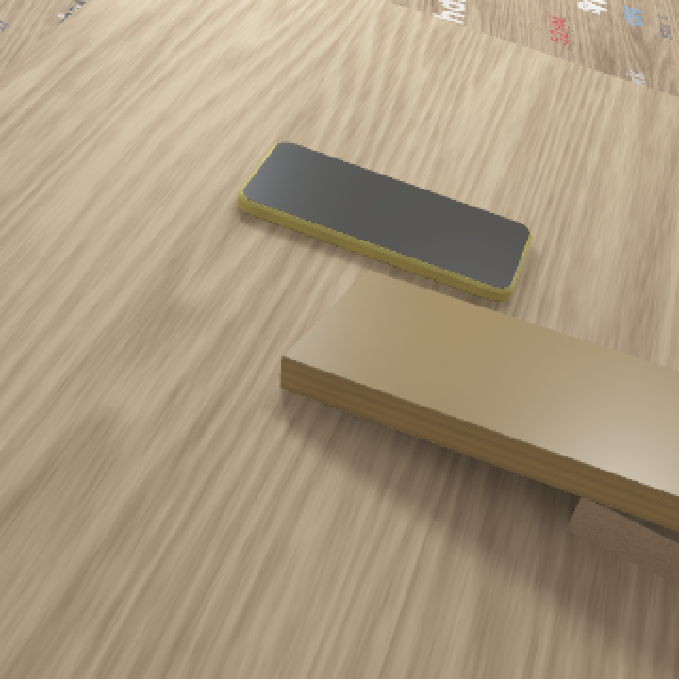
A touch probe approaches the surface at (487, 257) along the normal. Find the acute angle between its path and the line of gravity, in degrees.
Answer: 0 deg.
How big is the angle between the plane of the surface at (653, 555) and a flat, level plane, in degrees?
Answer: 90 deg.
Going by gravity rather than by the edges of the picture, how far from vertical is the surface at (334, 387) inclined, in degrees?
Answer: 1 deg.
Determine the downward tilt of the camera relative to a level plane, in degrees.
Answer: 37 deg.
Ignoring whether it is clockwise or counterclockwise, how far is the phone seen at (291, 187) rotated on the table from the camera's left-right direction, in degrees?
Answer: 17 deg.
